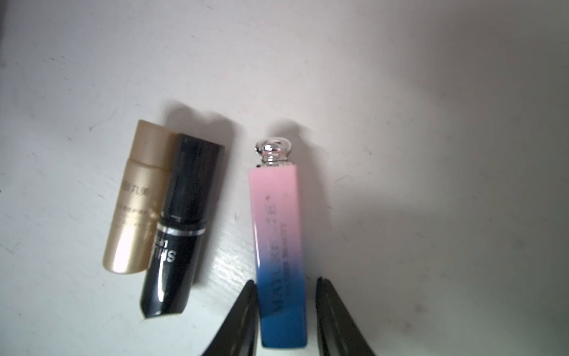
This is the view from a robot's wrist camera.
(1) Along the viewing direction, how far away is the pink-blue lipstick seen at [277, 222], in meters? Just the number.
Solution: 0.08
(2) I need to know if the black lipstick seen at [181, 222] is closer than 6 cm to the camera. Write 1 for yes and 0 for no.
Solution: 0
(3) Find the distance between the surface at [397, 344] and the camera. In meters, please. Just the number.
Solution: 0.09
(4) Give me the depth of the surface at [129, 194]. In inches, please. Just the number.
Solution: 3
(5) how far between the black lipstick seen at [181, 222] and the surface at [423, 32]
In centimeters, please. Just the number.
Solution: 13
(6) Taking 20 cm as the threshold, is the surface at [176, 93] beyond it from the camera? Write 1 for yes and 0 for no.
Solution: 0
